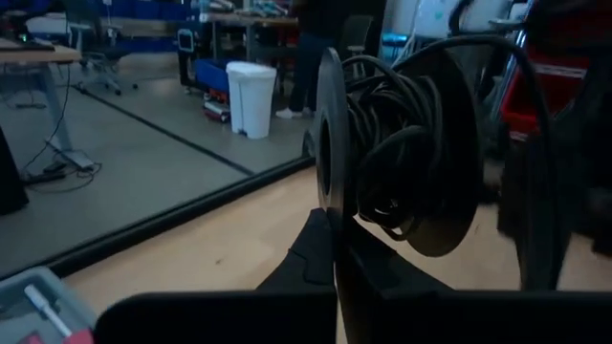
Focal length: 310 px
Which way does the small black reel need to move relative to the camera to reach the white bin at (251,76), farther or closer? farther
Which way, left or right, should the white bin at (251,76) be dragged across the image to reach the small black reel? right
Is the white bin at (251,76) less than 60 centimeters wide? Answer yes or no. Yes.
